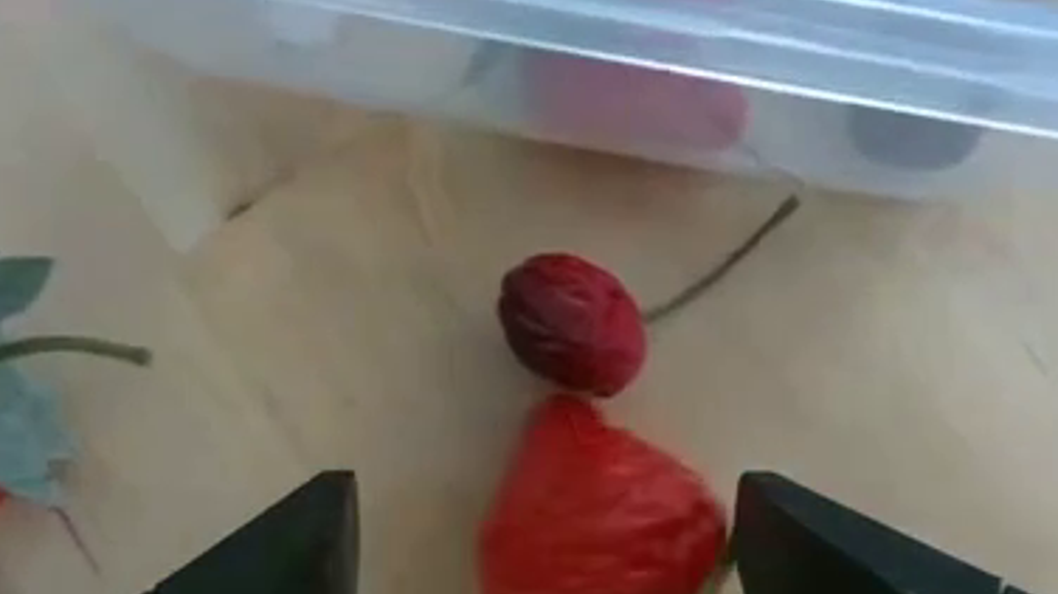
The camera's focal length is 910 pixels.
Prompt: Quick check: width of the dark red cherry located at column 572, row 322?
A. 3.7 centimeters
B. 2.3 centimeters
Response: B

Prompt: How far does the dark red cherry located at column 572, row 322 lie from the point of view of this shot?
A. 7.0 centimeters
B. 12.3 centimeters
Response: B

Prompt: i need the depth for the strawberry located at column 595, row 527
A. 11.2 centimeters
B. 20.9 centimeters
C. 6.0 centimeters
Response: A

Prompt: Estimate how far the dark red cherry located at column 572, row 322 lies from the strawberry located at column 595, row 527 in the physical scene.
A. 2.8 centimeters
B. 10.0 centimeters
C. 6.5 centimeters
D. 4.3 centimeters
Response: A

